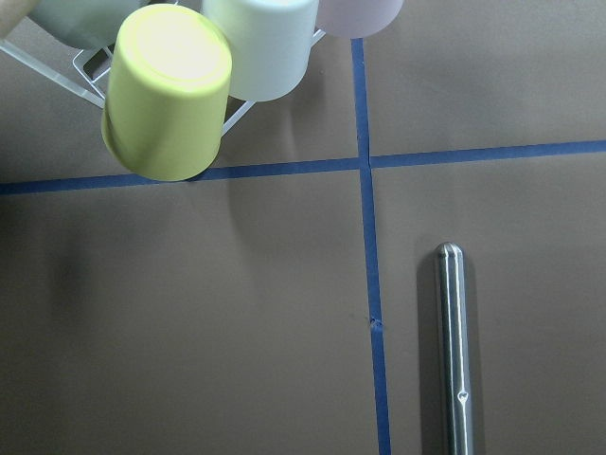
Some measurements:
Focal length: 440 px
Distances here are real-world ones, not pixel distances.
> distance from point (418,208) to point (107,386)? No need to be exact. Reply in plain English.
It comes to 30 centimetres.
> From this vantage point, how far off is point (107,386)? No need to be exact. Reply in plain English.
Maybe 37 centimetres.
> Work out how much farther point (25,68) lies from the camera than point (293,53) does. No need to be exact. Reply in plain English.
About 12 centimetres further away.
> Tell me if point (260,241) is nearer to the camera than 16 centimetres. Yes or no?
No.
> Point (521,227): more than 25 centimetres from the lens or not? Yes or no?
Yes.
